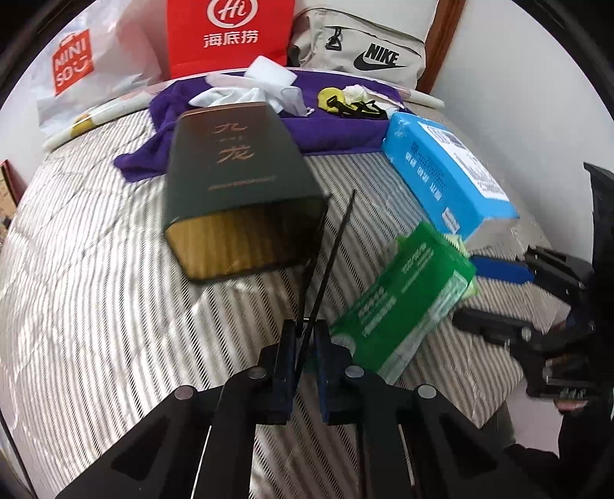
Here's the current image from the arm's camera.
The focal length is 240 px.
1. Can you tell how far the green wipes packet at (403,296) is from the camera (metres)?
0.135 metres
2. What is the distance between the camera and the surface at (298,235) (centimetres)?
12.7 centimetres
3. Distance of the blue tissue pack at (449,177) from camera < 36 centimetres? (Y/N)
Y
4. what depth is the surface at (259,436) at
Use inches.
4.0 inches
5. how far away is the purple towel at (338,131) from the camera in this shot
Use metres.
0.204 metres
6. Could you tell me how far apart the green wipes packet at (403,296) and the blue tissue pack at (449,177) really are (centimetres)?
11.6 centimetres
